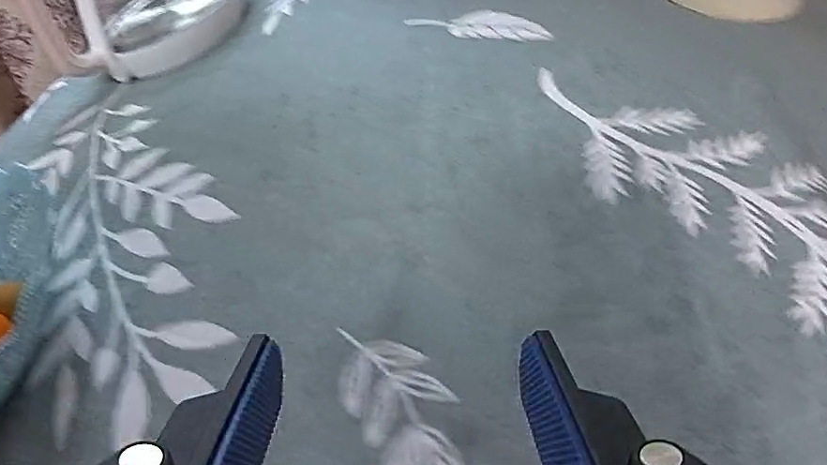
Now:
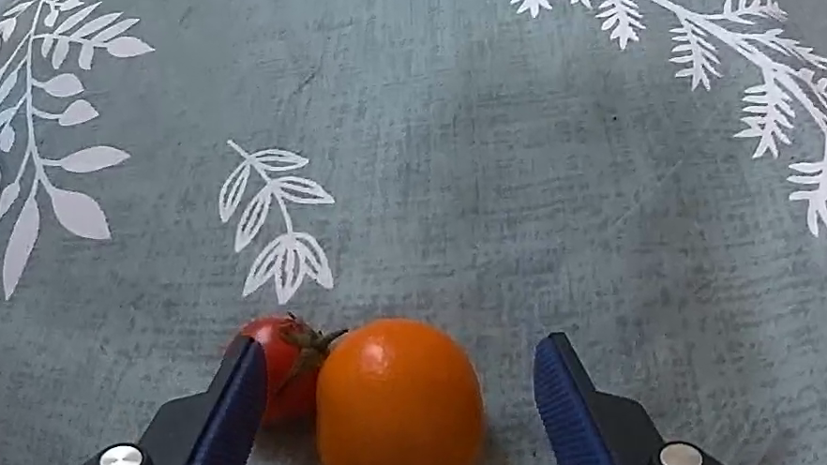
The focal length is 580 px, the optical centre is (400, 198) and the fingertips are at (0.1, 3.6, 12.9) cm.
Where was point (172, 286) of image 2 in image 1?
out of view
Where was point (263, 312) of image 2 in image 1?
out of view
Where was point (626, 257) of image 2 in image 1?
[705, 438]
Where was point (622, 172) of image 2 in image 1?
[700, 362]
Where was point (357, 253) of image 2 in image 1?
[483, 446]
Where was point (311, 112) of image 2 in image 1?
[420, 304]
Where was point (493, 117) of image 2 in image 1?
[588, 313]
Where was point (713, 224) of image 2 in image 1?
[772, 400]
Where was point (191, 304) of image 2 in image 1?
out of view
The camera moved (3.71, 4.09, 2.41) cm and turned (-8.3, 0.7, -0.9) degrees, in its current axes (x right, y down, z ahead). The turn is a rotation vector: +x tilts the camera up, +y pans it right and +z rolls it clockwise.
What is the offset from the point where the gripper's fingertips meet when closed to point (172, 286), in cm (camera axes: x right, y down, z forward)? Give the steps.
Match in image 1: out of view, so can't triangulate
Depth ≈ 17.2 cm
Right of the camera ≈ -7.2 cm
Down from the camera ≈ 2.8 cm
From the fingertips = (right, down, depth) - fingertips = (-7.2, 2.8, 17.2) - (0.1, 3.6, 12.9) = (-7.3, -0.8, 4.3) cm
Between the fingers? no
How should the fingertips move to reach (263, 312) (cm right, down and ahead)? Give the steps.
Match in image 1: out of view, so can't triangulate
Depth ≈ 15.9 cm
Right of the camera ≈ -3.9 cm
Down from the camera ≈ 3.2 cm
From the fingertips = (right, down, depth) - fingertips = (-3.9, 3.2, 15.9) - (0.1, 3.6, 12.9) = (-4.0, -0.4, 3.0) cm
Between the fingers? no
